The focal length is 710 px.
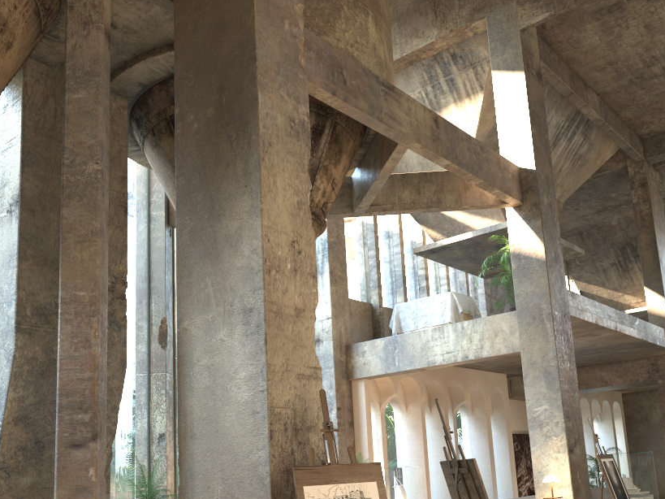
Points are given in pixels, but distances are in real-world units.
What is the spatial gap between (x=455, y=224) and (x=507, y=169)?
13.1 ft

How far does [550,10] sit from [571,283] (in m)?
14.3

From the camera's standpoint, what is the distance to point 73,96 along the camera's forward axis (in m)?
6.58

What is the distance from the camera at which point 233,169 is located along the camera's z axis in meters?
6.04

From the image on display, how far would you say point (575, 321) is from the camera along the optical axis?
40.1 ft

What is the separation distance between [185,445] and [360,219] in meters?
48.3

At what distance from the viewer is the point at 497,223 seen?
15.1 metres

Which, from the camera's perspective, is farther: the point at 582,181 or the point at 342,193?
the point at 582,181

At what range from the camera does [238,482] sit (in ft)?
17.3

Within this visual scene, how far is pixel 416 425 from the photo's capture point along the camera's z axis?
15.2 meters

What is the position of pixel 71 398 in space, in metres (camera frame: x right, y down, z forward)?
(-2.11, 1.20, 5.75)

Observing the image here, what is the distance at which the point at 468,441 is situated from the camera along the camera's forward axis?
183ft

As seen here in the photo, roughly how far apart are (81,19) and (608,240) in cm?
1985

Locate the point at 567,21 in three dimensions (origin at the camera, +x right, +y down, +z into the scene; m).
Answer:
(4.31, -4.15, 13.50)

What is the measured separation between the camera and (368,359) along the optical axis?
546 inches

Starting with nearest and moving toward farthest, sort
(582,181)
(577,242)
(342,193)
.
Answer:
1. (342,193)
2. (582,181)
3. (577,242)

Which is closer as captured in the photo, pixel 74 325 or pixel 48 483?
pixel 74 325

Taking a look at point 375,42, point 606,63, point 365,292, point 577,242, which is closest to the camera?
point 375,42

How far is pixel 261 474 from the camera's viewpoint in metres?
5.14

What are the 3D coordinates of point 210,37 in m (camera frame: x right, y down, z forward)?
(-1.07, -1.85, 6.61)

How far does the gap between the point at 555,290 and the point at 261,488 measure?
7.64 meters

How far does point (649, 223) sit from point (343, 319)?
336 inches

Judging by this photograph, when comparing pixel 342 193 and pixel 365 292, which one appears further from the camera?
pixel 365 292
